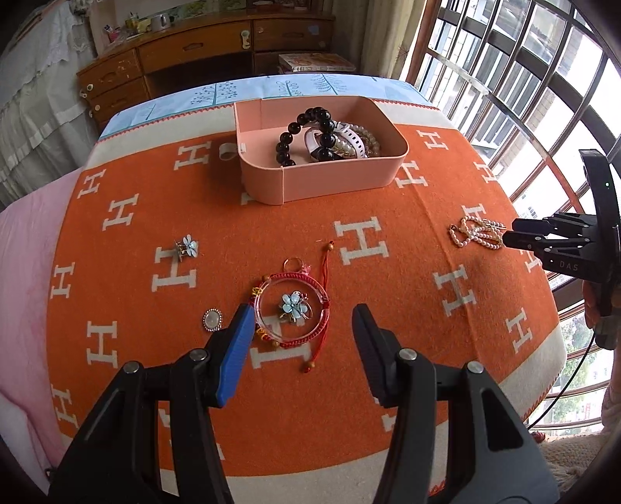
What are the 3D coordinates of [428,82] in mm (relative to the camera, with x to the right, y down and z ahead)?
(467, -606, 657)

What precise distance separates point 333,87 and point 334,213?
0.29m

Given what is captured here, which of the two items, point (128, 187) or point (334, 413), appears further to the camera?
point (128, 187)

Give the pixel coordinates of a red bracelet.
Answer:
(293, 306)

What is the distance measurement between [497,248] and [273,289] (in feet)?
0.88

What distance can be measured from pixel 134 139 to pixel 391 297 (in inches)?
16.01

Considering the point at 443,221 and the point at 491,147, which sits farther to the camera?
the point at 491,147

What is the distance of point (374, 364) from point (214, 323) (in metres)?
0.13

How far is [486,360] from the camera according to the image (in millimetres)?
164

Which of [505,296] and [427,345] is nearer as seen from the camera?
[427,345]

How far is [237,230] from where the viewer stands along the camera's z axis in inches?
8.41

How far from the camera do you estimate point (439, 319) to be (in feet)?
0.60

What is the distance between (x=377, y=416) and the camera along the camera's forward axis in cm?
14.5

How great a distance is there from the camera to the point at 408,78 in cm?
70.6

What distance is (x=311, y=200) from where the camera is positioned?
0.23 meters

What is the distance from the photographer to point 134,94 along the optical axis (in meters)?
0.72

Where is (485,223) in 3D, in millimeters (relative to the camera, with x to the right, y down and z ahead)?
(226, -26, 236)

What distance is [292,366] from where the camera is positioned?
0.16 m
